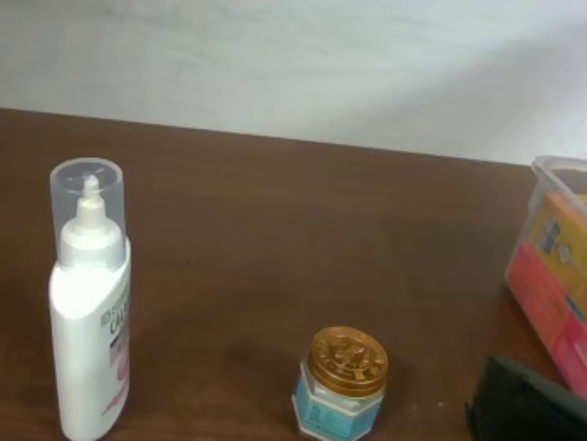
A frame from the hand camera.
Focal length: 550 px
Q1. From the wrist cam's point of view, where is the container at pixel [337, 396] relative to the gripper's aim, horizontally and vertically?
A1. In the plane normal to the approach direction, the tool must move to align with the container at pixel [337, 396] by 6.0 centimetres right and 13.1 centimetres down.

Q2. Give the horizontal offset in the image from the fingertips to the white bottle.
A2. The arm's lateral step to align the jaws with the white bottle is 5.1 centimetres left.

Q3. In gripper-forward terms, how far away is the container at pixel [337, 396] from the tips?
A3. The along-axis distance from the fingertips to the container at pixel [337, 396] works out to 12.3 centimetres.

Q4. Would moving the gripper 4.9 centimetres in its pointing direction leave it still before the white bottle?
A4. yes

